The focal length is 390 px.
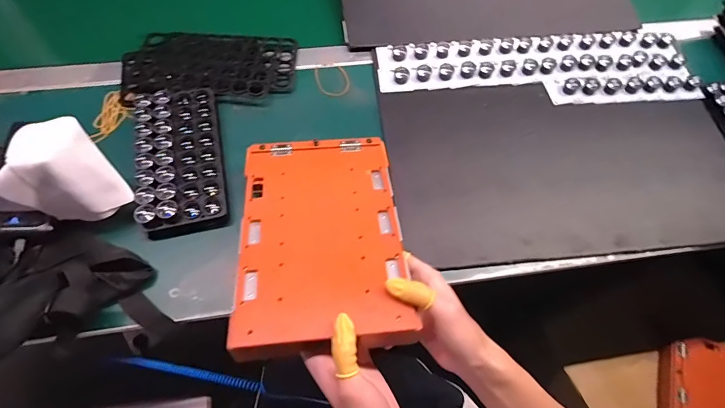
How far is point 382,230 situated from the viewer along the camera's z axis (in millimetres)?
413

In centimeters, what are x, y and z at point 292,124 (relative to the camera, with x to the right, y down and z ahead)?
(-9.9, -11.3, 55.7)

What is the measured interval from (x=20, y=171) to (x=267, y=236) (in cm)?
23.2

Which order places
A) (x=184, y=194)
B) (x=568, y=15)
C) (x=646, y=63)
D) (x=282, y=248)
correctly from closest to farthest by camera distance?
(x=282, y=248) < (x=184, y=194) < (x=646, y=63) < (x=568, y=15)

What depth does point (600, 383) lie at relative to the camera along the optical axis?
0.728 m

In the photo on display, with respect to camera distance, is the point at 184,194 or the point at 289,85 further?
the point at 289,85

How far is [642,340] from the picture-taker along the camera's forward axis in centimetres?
73.3

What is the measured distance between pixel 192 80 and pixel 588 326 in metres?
0.804

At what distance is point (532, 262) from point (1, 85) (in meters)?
0.750

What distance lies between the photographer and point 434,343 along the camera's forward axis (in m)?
0.370

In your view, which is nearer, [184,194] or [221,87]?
[184,194]

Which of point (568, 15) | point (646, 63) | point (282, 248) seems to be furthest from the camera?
point (568, 15)

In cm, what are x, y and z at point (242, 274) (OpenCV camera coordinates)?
(-11.5, 6.8, 37.7)

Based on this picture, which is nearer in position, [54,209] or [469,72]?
[54,209]

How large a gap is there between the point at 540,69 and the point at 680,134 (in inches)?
8.25

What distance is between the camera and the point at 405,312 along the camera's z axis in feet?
1.151

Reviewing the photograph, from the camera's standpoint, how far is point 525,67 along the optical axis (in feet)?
1.921

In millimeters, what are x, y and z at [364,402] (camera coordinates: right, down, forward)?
(2, 162, 322)

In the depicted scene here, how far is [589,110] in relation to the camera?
0.566 meters

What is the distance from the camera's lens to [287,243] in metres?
0.397

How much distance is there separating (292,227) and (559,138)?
0.382m

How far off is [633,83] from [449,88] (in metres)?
0.268

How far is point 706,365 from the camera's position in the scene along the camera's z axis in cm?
70.9
